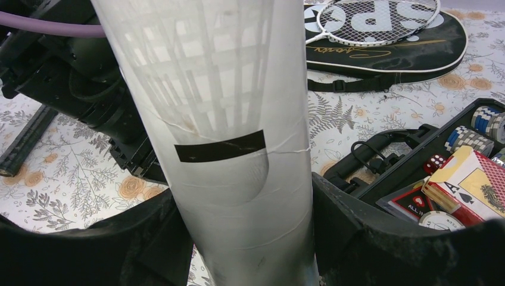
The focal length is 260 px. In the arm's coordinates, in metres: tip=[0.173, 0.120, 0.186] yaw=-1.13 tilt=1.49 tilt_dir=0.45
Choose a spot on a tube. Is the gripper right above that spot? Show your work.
Tube: pixel (209, 53)
Spot straight below the gripper: (277, 254)
Offset right in the image ~ 0.004 m
Offset up in the image ~ -0.020 m, after correcting for the viewing angle (in raw pixels, the point is above the landing spot)
Image right, in the arm's axes = (cos(yaw), sin(yaw)) = (cos(-1.13), sin(-1.13)) = (0.427, -0.904)
Image up, in the arm's axes = (-sin(yaw), cos(yaw)) = (0.904, 0.427)
Move = offset right * image right + offset up * image up = 0.004 * (0.427, -0.904) + (-0.020) * (0.904, 0.427) = (-0.016, -0.012) m
New position = tip + move = (0.173, 0.120) + (-0.016, -0.012) = (0.157, 0.108) m
Length of the move = sqrt((-0.016)**2 + (-0.012)**2) = 0.02000 m
Lined up (within 0.02 m)? 0.02000 >= 0.02, so no
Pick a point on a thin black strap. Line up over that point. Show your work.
Thin black strap: pixel (377, 83)
Spot straight below the gripper: (277, 254)
Offset right in the image ~ 0.177 m
Offset up in the image ~ 0.251 m
Image right, in the arm's axes = (cos(yaw), sin(yaw)) = (cos(-1.13), sin(-1.13)) = (0.427, -0.904)
Image up, in the arm's axes = (-sin(yaw), cos(yaw)) = (0.904, 0.427)
Move = offset right * image right + offset up * image up = 0.177 * (0.427, -0.904) + 0.251 * (0.904, 0.427) = (0.302, -0.053) m
New position = tip + move = (0.173, 0.120) + (0.302, -0.053) = (0.475, 0.067) m
Length of the move = sqrt(0.302**2 + (-0.053)**2) = 0.307 m
Lined up before the move (within 0.02 m)? 0.307 >= 0.02, so no
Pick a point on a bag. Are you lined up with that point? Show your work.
Bag: pixel (416, 59)
Spot straight below the gripper: (277, 254)
Offset right in the image ~ 0.247 m
Offset up in the image ~ 0.289 m
Image right, in the arm's axes = (cos(yaw), sin(yaw)) = (cos(-1.13), sin(-1.13)) = (0.427, -0.904)
Image up, in the arm's axes = (-sin(yaw), cos(yaw)) = (0.904, 0.427)
Move = offset right * image right + offset up * image up = 0.247 * (0.427, -0.904) + 0.289 * (0.904, 0.427) = (0.367, -0.100) m
New position = tip + move = (0.173, 0.120) + (0.367, -0.100) = (0.540, 0.020) m
Length of the move = sqrt(0.367**2 + (-0.100)**2) = 0.380 m
Lined up (within 0.02 m)? 0.380 >= 0.02, so no
